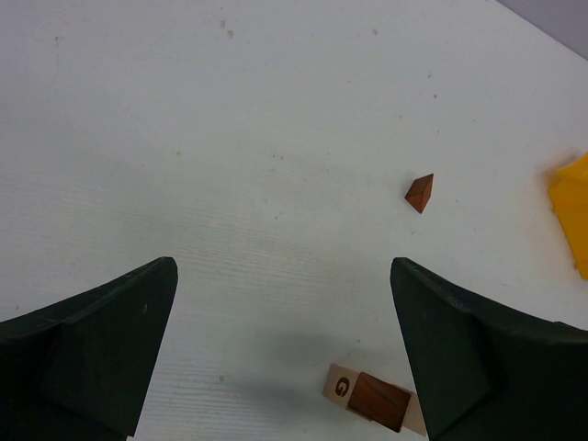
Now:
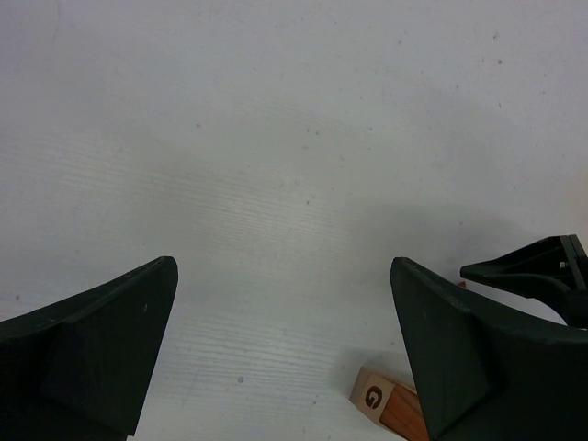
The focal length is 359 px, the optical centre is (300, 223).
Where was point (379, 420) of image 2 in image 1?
[348, 404]
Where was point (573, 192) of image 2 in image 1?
[508, 204]
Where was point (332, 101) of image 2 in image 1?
[293, 131]
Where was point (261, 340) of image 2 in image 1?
[239, 341]
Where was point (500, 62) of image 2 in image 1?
[435, 96]
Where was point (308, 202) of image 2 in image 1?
[276, 217]
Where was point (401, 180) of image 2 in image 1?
[357, 197]
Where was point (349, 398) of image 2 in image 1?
[322, 393]
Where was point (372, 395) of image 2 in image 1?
[341, 385]
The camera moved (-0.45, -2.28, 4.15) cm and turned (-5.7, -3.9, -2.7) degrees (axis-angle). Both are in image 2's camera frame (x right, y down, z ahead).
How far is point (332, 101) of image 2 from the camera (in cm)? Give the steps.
In image 1: (293, 131)
Lens distortion: small
With the camera's turn undone = (293, 131) rotated by (5.7, 3.9, 2.7) degrees = (323, 92)
Parallax in x = 323 - 332 = -9 px, too small to triangulate
Depth ~ 31.3 cm
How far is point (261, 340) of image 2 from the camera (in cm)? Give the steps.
In image 1: (239, 341)
Lens distortion: small
With the camera's turn undone = (239, 341) rotated by (5.7, 3.9, 2.7) degrees = (261, 299)
Parallax in y = 299 - 340 = -41 px
Pixels from centre = 299 - 223 = 76 px
Depth = (focal length * move down - pixels from centre * move ahead) / parallax = (359 * (-2.28) - 76 * 4.15) / (-41) = (-818.52 - 315.4) / (-41) = -1133.92 / (-41) = 27.7 cm
